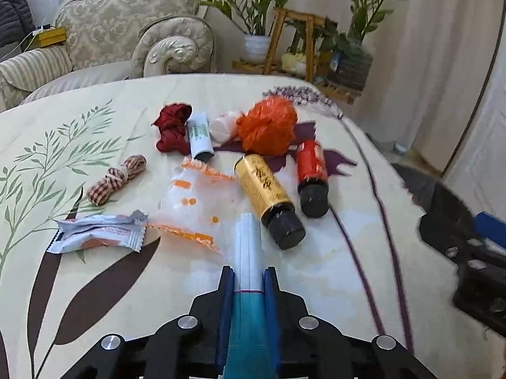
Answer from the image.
Which is further off, the dark red cloth at column 173, row 117 or the ornate armchair at column 134, row 21?
The ornate armchair.
How far is the orange plastic bag at column 265, row 131 from where the picture was taken (inches)?
Roughly 8.1 in.
For a two-finger grasp, how wide is the orange plastic bag at column 265, row 131 (inches)?
Roughly 1.9 in.
